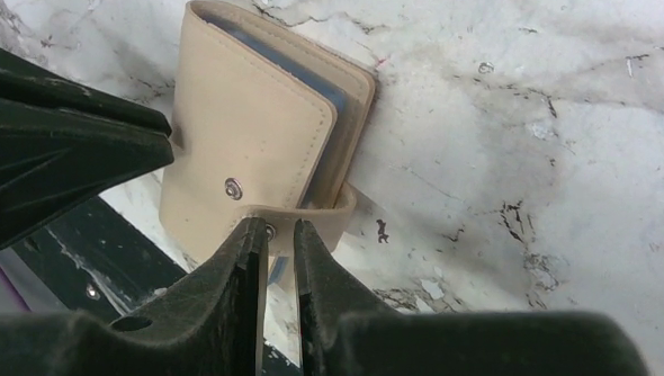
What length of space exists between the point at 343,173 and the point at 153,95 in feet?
0.357

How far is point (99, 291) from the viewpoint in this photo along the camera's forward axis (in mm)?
316

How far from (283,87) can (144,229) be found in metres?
0.154

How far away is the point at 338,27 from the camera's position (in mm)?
160

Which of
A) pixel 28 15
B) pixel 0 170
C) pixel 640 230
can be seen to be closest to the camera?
pixel 640 230

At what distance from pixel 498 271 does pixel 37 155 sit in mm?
156

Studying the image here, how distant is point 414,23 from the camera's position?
0.146 meters

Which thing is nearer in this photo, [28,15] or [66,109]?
[66,109]

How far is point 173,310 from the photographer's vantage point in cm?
7.9

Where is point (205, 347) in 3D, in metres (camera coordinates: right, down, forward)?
(-0.016, 0.020, 0.061)

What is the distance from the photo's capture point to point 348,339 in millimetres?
34

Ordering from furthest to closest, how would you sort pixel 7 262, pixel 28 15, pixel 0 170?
pixel 7 262, pixel 28 15, pixel 0 170

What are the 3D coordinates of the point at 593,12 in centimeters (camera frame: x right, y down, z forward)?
(6.4, -4.3, 12.2)

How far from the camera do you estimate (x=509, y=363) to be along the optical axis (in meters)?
0.033

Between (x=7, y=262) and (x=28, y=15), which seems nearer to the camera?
(x=28, y=15)

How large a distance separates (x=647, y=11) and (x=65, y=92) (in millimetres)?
170

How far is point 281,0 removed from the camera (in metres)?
0.168

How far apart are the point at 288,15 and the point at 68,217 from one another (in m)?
0.232

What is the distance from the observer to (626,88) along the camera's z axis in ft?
0.407

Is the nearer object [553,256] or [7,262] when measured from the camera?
[553,256]

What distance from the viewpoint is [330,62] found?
162mm

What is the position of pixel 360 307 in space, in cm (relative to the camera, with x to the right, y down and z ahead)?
(0.5, 2.0, 8.1)

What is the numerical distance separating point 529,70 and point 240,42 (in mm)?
90
